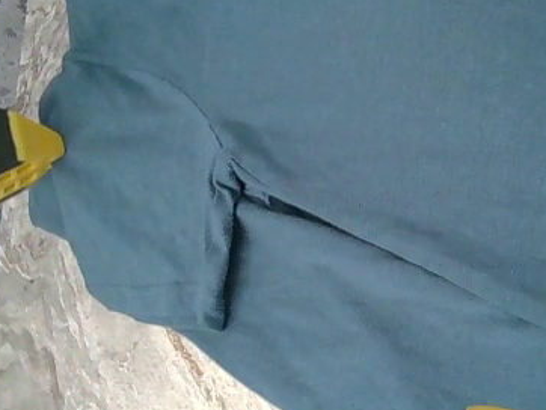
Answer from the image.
From where the picture was taken, the short sleeve at pixel <139, 208> is about 373 mm away.
Measured from the camera, the closer of point <537, 261> and point <5, 243> is point <537, 261>.
In camera coordinates, point <439, 329> has a depth of 229 mm.
The distance separating the short sleeve at pixel <139, 208> and point <5, 243> is roughly 302 mm.
The camera sees point <109, 397> at a depth of 434 mm.
